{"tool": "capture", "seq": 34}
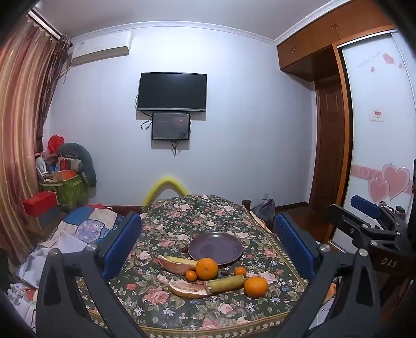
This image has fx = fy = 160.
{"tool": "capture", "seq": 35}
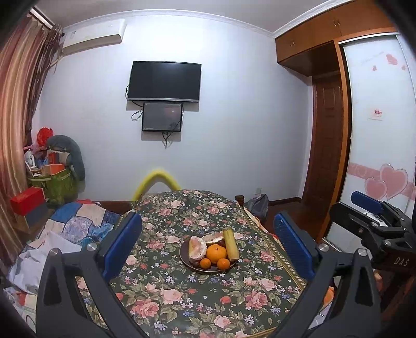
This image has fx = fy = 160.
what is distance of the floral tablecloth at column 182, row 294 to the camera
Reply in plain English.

The floral tablecloth at column 182, row 294 sits about 0.30 m away.

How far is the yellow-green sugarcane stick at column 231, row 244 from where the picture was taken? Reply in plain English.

Somewhere near 0.44 m.

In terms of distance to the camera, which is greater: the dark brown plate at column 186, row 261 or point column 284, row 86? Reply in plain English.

Point column 284, row 86 is deeper.

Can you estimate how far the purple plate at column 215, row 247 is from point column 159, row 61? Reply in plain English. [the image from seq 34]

Somewhere around 1.88 m.

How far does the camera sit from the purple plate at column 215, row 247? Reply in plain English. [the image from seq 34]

I'd say 0.54 m.

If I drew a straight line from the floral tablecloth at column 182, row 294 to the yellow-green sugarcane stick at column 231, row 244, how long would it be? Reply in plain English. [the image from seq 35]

0.21 m

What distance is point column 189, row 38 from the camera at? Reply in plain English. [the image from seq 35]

Looks like 1.38 m.

